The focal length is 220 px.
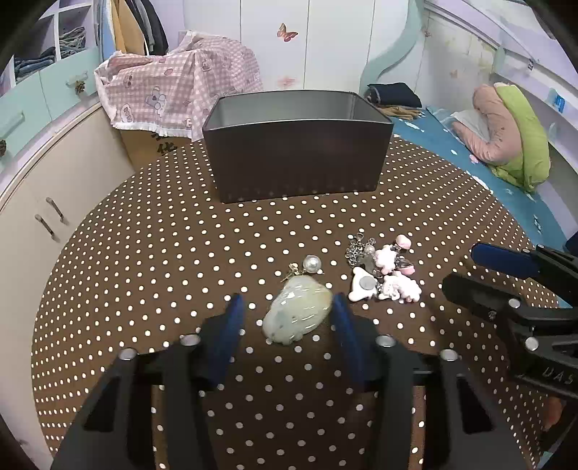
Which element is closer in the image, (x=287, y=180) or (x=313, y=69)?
(x=287, y=180)

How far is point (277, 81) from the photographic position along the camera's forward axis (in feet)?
3.877

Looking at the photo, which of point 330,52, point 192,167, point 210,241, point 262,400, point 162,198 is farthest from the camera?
point 330,52

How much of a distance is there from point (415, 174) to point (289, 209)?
0.158 metres

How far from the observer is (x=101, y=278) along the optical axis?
135mm

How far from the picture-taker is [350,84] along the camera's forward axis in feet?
3.932

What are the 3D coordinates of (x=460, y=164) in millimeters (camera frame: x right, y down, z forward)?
(834, -380, 811)

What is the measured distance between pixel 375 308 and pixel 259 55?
1524 mm

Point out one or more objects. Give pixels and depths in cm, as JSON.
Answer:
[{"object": "brown polka-dot table", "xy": [145, 253], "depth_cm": 15.2}, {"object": "pearl", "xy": [311, 263], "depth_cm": 13.7}, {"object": "pale green jade pendant", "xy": [297, 315], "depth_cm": 11.2}, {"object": "dark metal box", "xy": [296, 145], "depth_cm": 14.9}, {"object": "pink checked cloth", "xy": [181, 98], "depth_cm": 57.0}]

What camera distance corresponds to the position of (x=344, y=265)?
0.146 m

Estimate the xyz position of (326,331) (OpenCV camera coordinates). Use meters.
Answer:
(0.021, 0.051, 0.119)

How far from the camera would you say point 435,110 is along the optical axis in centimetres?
119.7

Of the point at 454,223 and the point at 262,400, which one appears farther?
the point at 454,223

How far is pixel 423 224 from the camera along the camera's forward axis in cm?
17.0

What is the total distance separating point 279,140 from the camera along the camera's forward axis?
0.476 feet

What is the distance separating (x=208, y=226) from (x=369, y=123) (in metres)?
0.145

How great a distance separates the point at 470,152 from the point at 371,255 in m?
1.403

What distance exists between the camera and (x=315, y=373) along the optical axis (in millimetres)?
104
